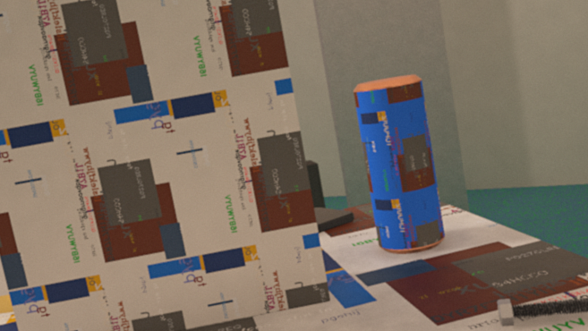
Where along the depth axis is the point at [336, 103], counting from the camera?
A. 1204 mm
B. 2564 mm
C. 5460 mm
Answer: B. 2564 mm
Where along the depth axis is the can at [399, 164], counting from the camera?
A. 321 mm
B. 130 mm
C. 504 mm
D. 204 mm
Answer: C. 504 mm
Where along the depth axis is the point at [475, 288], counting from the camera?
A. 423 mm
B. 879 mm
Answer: A. 423 mm
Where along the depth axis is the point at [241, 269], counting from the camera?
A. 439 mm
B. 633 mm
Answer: A. 439 mm
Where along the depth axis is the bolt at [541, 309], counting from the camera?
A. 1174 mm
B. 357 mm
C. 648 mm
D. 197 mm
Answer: B. 357 mm
